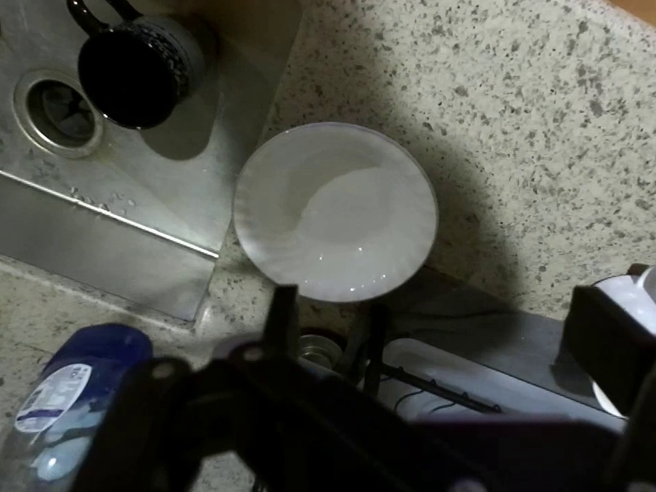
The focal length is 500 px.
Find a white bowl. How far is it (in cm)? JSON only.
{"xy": [335, 206], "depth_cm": 47.2}
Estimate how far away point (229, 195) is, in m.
0.64
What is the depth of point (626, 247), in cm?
47.4
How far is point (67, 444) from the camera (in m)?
0.44
